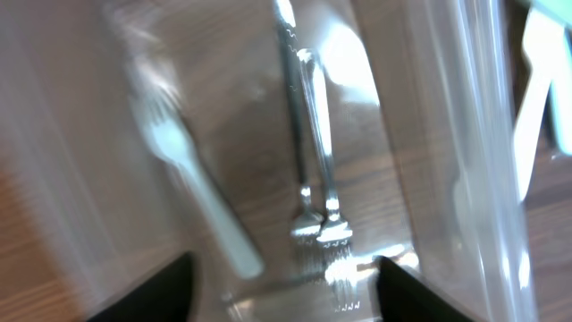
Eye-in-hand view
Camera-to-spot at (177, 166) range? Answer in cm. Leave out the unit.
22.1

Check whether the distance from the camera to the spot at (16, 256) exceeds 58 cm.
no

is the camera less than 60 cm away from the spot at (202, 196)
yes

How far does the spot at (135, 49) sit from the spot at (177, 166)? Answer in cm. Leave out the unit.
8.8

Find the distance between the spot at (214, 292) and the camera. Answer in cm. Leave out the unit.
24.6

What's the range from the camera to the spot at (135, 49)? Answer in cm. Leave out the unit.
20.2

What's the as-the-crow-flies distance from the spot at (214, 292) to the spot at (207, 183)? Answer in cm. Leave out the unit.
9.7

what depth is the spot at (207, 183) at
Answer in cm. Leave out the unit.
22.3

